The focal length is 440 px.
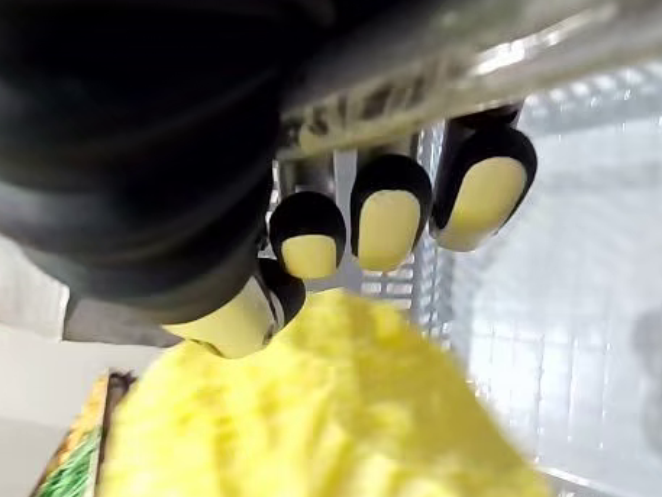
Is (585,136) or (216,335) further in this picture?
(585,136)

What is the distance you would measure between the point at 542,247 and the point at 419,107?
29.6 cm

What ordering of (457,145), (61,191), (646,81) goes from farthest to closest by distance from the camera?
(646,81) → (457,145) → (61,191)

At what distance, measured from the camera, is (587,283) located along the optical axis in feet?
1.004

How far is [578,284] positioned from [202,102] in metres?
0.316

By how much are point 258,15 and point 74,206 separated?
34 millimetres

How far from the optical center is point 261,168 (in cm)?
7.2

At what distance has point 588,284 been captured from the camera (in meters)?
0.305

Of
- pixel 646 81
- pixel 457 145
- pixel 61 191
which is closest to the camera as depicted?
pixel 61 191

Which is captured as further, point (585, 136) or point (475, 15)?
point (585, 136)

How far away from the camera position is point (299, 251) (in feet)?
0.328

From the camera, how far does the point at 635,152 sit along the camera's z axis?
291mm

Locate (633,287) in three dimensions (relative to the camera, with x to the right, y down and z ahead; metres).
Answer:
(0.192, 0.026, 0.289)

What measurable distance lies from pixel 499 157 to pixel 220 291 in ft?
0.199

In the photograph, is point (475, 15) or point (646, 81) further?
point (646, 81)

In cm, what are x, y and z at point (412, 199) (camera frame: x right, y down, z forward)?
(1.7, -1.0, 9.4)

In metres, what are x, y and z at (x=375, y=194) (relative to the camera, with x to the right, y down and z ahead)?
(0.009, -0.011, 0.092)

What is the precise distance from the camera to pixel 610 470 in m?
0.289

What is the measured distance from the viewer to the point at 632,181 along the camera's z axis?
29.2 centimetres

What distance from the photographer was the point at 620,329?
11.53 inches

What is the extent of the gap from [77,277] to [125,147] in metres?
0.024

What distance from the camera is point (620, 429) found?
0.946ft

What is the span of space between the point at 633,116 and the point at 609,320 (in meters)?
0.131
